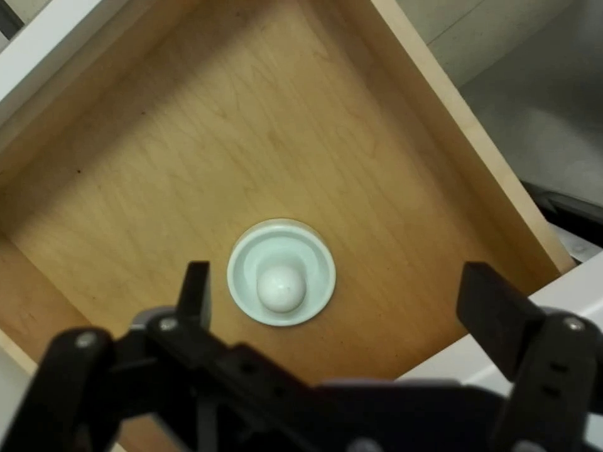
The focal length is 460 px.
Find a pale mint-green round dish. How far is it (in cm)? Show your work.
Location: (281, 244)
Endpoints: (227, 273), (336, 273)
Size in pixels = 336 - 227 = 109 px
Real size ~ 10.0 cm
Distance = focal length * real size / size in pixels = 460 * 10.0 / 109 = 42.2 cm
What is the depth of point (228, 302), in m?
0.458
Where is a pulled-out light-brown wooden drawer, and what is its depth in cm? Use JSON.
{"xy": [224, 156], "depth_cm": 41.5}
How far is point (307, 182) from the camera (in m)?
0.419
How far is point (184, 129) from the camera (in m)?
0.410
